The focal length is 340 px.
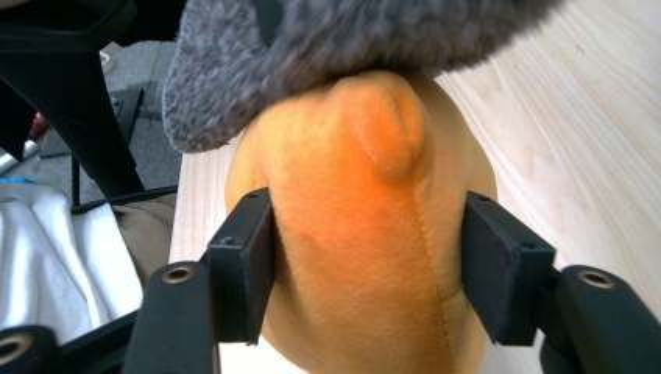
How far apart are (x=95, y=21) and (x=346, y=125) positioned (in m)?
0.31

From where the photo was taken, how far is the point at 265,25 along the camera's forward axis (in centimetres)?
9.9

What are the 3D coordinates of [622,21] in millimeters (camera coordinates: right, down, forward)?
(274, -156, 317)

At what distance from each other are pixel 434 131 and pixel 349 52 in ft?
0.11

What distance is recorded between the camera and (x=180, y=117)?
0.13m

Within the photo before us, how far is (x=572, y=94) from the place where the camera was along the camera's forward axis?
26.6 centimetres

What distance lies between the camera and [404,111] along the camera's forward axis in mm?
72

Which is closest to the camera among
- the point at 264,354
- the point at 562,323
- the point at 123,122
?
the point at 562,323

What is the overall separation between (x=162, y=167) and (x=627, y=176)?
118.2cm

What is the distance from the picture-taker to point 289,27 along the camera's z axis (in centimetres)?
9.3

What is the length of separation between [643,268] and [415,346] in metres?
0.18

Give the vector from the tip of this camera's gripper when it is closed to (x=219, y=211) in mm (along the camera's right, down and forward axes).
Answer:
(-83, 10, 113)

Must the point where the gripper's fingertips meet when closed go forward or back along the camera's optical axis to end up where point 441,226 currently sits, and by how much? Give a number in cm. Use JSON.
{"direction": "back", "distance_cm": 3.1}

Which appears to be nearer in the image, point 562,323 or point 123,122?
point 562,323

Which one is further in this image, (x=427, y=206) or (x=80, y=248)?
(x=80, y=248)

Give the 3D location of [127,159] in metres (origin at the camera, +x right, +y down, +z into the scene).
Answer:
(-0.276, -0.037, 0.458)

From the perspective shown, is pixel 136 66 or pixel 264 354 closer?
pixel 264 354

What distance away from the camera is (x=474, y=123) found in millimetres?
255

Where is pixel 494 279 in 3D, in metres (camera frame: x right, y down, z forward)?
(0.037, 0.021, 0.075)

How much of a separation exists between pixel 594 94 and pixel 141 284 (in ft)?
1.29

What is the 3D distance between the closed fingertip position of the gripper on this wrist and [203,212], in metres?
0.15

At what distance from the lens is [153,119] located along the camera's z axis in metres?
1.26

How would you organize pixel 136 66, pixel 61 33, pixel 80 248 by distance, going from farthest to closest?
pixel 136 66 → pixel 80 248 → pixel 61 33

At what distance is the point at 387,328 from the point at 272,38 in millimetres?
85

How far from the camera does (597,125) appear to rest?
0.810ft

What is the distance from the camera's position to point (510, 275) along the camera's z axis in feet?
0.23

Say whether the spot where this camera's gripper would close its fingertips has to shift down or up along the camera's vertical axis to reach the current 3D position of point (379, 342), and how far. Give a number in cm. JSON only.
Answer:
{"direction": "down", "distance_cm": 3.1}
